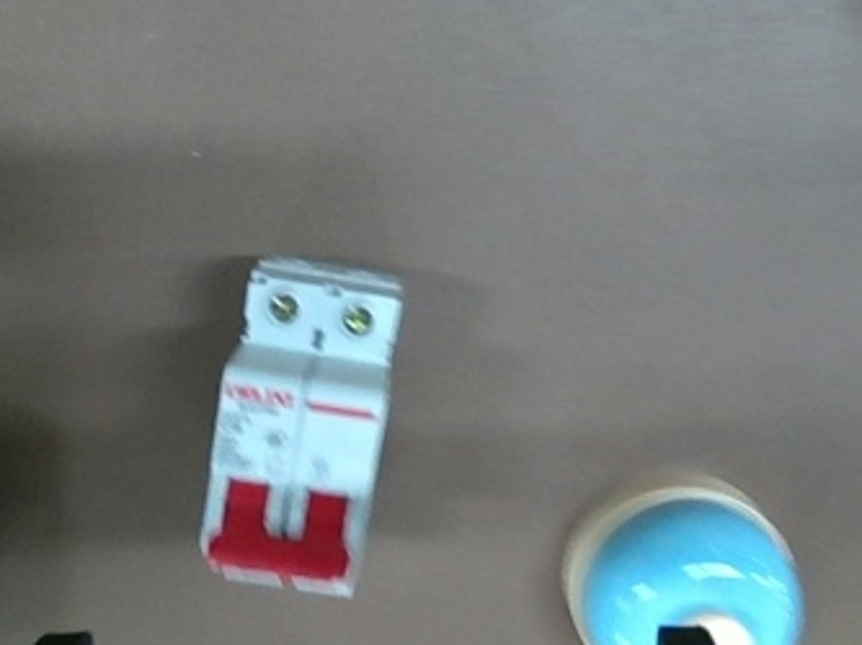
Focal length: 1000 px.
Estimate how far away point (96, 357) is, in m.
0.28
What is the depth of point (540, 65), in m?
0.27
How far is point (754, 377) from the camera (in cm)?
28.5
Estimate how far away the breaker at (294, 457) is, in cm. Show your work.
Physical span ≈ 7.4 cm
Opposite edges: (275, 583), (325, 267)
Span in pixels = √((325 − 275)² + (583 − 267)²) = 320 px
Depth = focal length × physical span / span in pixels = 1000 × 7.4 / 320 = 23.1 cm
